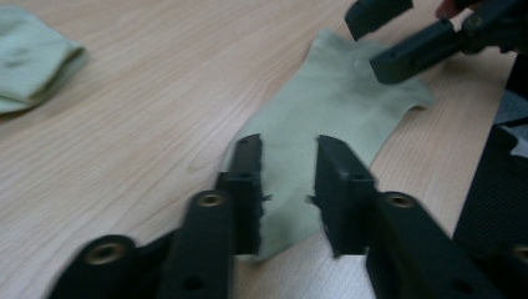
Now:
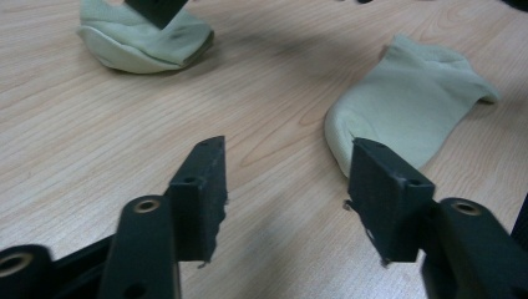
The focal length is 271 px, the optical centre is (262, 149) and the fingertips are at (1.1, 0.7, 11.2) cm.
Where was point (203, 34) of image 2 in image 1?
[57, 57]
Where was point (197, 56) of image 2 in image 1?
[57, 85]
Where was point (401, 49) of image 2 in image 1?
[325, 48]
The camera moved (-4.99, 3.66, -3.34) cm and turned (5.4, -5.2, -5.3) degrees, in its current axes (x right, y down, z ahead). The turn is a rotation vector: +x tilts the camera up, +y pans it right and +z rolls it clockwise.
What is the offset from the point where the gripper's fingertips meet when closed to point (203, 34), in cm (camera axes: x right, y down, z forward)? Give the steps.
Same point in image 1: (57, 57)
Lens distortion: small
With the camera's turn undone = (57, 57) rotated by (-5.4, 5.2, 5.3) degrees = (106, 73)
Shift in x = 106 - 203 = -97 px
Pixels from centre = 106 - 262 = -156 px
Depth = (focal length * move right - pixels from centre * move ahead) / shift = (271 * (-4.99) - (-156) * (-3.34)) / (-97) = (-1352.29 - 521.04) / (-97) = -1873.33 / (-97) = 19.3 cm
Right of the camera = (x - centre x) * depth / focal length = (203 - 262) * 19.3 / 271 = -4.2 cm
Down from the camera = (y - centre y) * depth / focal length = (34 - 149) * 19.3 / 271 = -8.2 cm
Offset = (right, down, depth) - fingertips = (-4.2, -8.2, 19.3) - (1.1, 0.7, 11.2) = (-5.3, -8.9, 8.1) cm
Is that point where the fingertips would close? no
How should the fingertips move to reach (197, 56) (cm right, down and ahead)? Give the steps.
Same point in image 1: (57, 85)
Lens distortion: small
With the camera's turn undone = (57, 85) rotated by (-5.4, 5.2, 5.3) degrees = (102, 98)
Shift in x = 102 - 197 = -95 px
Pixels from centre = 102 - 262 = -160 px
Depth = (focal length * move right - pixels from centre * move ahead) / shift = (271 * (-4.99) - (-160) * (-3.34)) / (-95) = (-1352.29 - 534.4) / (-95) = -1886.69 / (-95) = 19.9 cm
Right of the camera = (x - centre x) * depth / focal length = (197 - 262) * 19.9 / 271 = -4.8 cm
Down from the camera = (y - centre y) * depth / focal length = (56 - 149) * 19.9 / 271 = -6.8 cm
Offset = (right, down, depth) - fingertips = (-4.8, -6.8, 19.9) - (1.1, 0.7, 11.2) = (-5.9, -7.5, 8.7) cm
Is that point where the fingertips would close? no
